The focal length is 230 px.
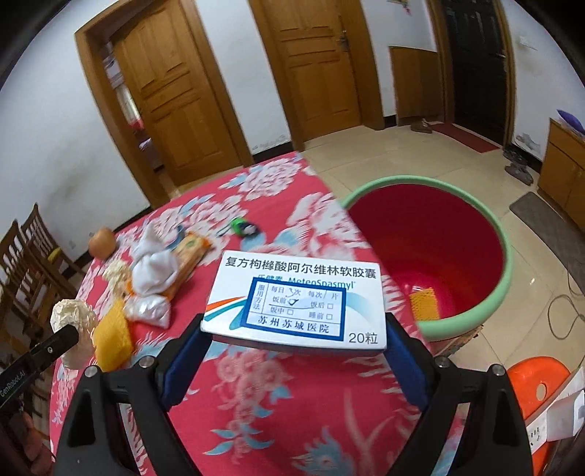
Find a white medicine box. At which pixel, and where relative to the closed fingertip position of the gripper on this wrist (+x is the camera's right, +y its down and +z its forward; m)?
(296, 304), offset (0.000, -0.013, -0.024)

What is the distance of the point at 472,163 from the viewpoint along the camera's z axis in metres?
1.194

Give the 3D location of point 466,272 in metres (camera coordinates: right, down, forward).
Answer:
(0.290, 0.030, 0.294)

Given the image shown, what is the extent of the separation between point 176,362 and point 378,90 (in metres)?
2.313

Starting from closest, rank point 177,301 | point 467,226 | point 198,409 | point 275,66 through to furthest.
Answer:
point 198,409, point 177,301, point 467,226, point 275,66

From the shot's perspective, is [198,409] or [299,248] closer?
[198,409]

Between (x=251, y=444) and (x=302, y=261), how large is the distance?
5.33 inches

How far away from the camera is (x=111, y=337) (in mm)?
179

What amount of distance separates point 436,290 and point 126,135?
2100 millimetres

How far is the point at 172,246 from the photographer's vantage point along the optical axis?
28.7cm

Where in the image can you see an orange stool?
(533, 384)

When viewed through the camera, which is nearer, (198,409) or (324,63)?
(198,409)

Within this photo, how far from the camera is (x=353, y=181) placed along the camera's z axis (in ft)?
4.315

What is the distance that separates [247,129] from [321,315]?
1.808 metres

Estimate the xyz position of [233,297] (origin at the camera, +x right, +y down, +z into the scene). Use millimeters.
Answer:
(-30, 21, 106)

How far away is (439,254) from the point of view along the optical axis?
35.4cm

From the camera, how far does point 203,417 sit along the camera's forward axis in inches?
5.27

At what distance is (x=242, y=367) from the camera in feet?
0.528

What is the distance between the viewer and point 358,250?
0.698 ft

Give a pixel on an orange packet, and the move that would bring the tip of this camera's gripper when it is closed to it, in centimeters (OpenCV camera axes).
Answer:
(424, 304), offset (26.5, 6.4, 26.4)
